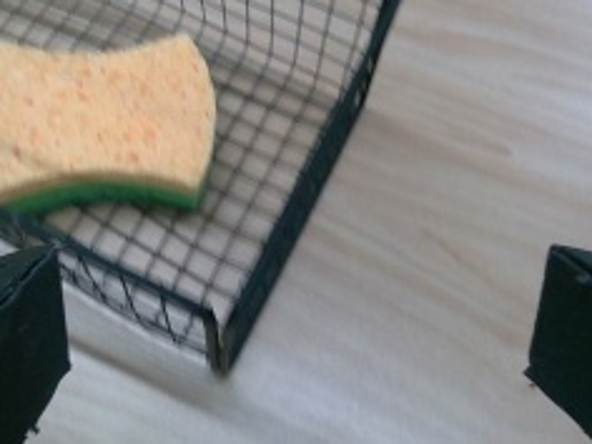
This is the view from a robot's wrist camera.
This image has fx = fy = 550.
**i need the depth for the point at [314, 134]
[centimeters] Answer in JSON.**
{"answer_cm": 25.4}

**From this vantage point, how far off is the point at [199, 415]? [centimeters] Answer in JSON.**
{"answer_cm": 19.4}

**Camera distance of the point at [96, 382]? [centimeters] Answer in JSON.**
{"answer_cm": 19.5}

**How much is the distance from the point at [96, 382] to the point at [344, 390]? [centimeters] Answer in JSON.**
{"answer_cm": 9.2}

**how far away is the point at [344, 390] from the camera in this shot
[centimeters] Answer in JSON.**
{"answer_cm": 20.3}

**What depth does the camera see the point at [3, 156] at? [centimeters] Answer in JSON.**
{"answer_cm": 20.3}

**how far is the point at [199, 415] from the point at [312, 420] in real life
[centimeters] Answer in JSON.**
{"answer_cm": 4.1}

**Tell me how far into the scene the point at [312, 420] sits, measured from the camera. [centimeters] Answer in JSON.**
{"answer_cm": 19.7}

